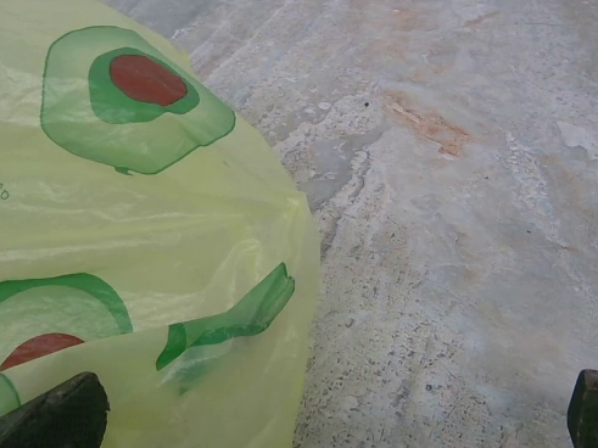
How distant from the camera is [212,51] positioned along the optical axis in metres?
0.275

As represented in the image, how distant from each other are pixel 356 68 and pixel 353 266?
5.04 inches

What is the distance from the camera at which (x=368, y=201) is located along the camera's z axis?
0.591 ft

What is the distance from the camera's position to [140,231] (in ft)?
0.408

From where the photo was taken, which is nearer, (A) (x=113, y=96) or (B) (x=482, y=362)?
(A) (x=113, y=96)

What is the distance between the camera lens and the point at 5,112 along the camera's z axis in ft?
0.350

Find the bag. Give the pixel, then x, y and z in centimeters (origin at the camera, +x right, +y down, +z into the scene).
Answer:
(116,212), at (-4.6, -0.3, 12.2)

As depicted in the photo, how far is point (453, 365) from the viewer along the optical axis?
132mm

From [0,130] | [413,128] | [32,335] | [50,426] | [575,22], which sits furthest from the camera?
[575,22]

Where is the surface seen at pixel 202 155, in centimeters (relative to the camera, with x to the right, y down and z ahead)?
(-2.3, -1.7, 11.8)

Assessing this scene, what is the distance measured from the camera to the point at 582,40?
243 millimetres

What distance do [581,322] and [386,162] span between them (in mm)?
93

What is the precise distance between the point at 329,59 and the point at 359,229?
12.4 centimetres

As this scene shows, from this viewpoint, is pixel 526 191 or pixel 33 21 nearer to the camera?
pixel 33 21

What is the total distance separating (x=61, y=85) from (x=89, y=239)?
0.124 feet

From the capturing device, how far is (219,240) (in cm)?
12.6

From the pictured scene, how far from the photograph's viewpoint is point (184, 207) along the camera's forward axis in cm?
12.3

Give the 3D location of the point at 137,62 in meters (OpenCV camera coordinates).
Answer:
(-0.039, -0.039, 0.116)
